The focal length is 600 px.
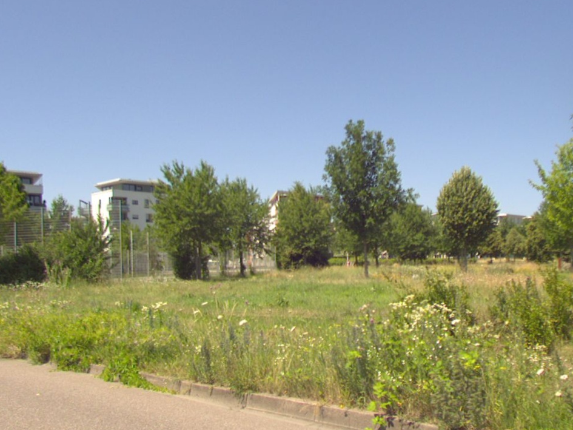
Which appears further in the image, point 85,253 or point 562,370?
point 85,253

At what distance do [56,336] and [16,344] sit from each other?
824mm

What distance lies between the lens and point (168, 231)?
45195mm

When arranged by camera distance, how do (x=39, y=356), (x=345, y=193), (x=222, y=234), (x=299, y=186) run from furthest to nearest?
(x=299, y=186) → (x=222, y=234) → (x=345, y=193) → (x=39, y=356)

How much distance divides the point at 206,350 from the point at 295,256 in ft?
191

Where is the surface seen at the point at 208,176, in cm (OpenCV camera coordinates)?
(-579, -275, 4543)

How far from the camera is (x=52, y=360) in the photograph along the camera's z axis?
9.82 metres

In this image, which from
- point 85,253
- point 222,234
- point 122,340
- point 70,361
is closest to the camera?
point 122,340

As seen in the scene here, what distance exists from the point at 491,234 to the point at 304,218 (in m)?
19.8

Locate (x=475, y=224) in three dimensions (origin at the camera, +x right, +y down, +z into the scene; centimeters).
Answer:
(1378, 71, 4421)

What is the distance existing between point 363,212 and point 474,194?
13541 millimetres

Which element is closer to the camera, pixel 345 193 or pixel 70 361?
pixel 70 361

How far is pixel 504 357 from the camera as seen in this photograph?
19.0 ft

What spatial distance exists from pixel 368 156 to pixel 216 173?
48.2 ft

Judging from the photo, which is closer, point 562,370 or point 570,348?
point 562,370

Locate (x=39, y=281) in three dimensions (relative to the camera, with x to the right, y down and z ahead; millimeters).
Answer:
(-11708, 3062, 28516)

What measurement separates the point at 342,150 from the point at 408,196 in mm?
4779

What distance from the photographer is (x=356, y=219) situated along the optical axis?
34.9 meters

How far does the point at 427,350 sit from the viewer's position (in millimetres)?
5641

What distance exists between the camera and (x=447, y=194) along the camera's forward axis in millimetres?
45327

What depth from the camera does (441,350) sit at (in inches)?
250

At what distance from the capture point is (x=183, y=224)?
45431 millimetres

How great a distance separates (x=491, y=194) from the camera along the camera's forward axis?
1821 inches
